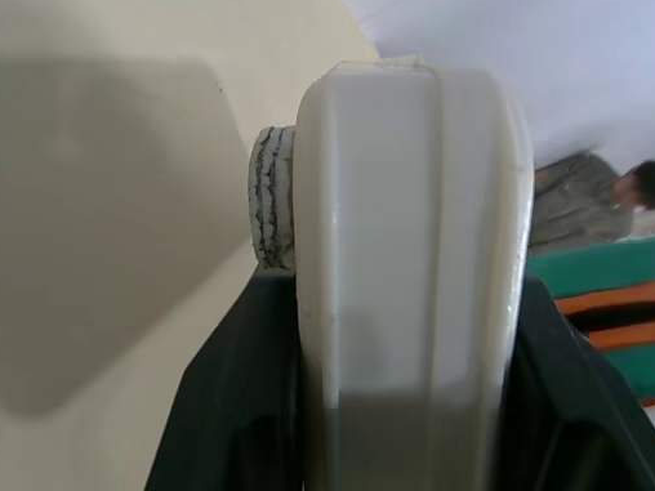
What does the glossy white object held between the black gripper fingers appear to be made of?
It appears to be made of plastic.
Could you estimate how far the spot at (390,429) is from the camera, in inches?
About 2.6 inches
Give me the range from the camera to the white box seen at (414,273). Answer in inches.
About 2.4 inches
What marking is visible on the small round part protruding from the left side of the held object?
Dark, uneven lines
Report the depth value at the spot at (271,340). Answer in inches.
About 2.6 inches
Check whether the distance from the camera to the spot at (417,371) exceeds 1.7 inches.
Yes
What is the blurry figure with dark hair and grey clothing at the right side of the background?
A person
